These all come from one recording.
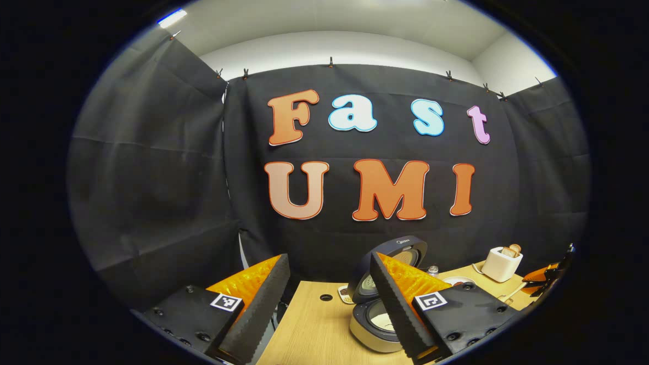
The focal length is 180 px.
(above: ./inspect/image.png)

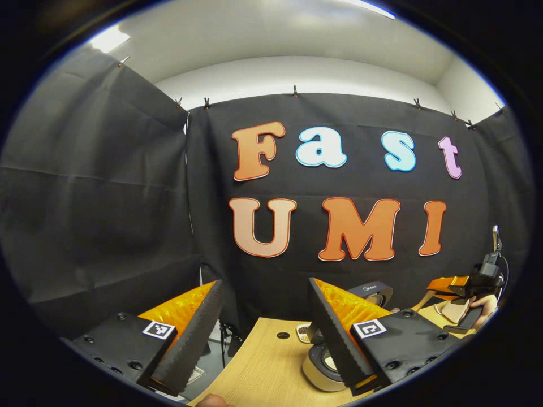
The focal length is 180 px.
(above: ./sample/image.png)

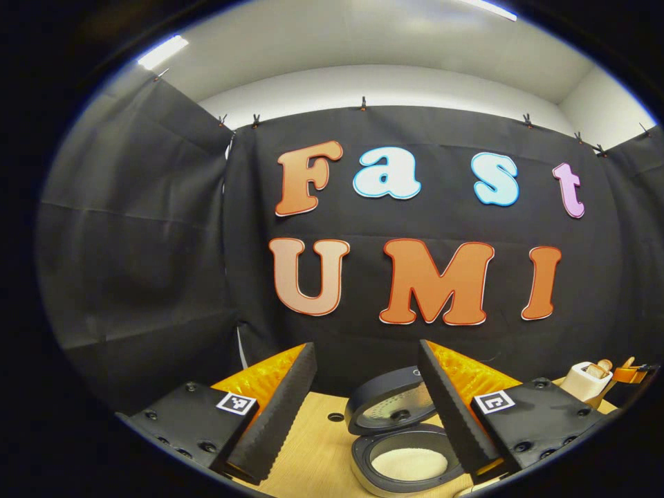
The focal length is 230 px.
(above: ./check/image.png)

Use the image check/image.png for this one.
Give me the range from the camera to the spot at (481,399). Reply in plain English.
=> 55 mm, roughly.
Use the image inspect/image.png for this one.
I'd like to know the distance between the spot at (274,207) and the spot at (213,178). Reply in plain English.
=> About 355 mm, straight-line.
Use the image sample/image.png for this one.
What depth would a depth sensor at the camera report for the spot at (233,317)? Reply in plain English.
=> Somewhere near 872 mm.
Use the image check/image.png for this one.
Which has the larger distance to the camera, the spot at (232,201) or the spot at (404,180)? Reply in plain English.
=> The spot at (232,201), I'd say.
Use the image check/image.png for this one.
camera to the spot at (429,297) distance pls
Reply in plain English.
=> The depth is 610 mm.
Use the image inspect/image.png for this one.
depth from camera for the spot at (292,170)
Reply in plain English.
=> Maybe 799 mm.
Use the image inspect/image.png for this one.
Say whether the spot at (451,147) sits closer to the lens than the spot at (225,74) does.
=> yes
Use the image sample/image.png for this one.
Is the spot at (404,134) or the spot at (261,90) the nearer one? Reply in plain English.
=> The spot at (404,134) is nearer the lens.
